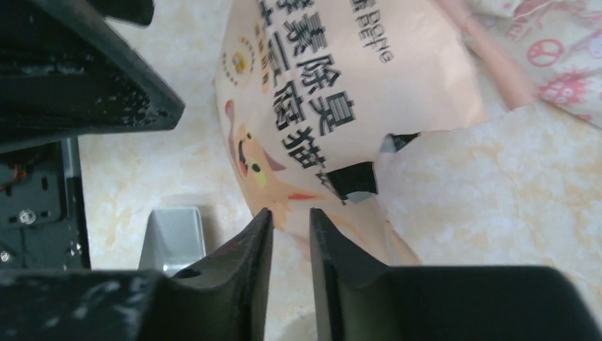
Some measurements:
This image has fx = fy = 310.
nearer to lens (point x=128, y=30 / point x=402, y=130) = point x=402, y=130
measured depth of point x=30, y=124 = 0.079 metres
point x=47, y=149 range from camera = 0.351 metres
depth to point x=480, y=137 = 0.372 metres
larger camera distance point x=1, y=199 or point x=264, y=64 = point x=1, y=199
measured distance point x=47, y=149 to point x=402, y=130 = 0.393 metres
